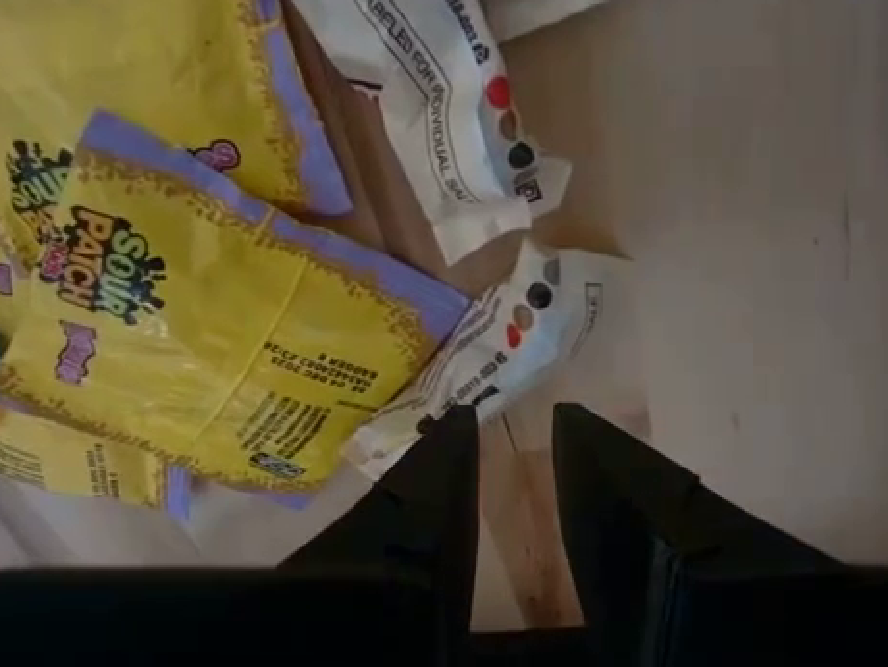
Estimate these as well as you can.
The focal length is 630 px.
[request] Not the length, the width: how wide is the yellow packet located at [262, 328] (mm)?
[reply] For the yellow packet located at [262, 328], the width is 73 millimeters.
[request] Depth estimate for the yellow packet located at [262, 328], please. Report lengths in mm.
[reply] The yellow packet located at [262, 328] is at a depth of 128 millimeters.
[request] How much distance separates the camera from the white packet located at [524, 328] (mm)?
[reply] The white packet located at [524, 328] has a depth from the camera of 121 millimeters.
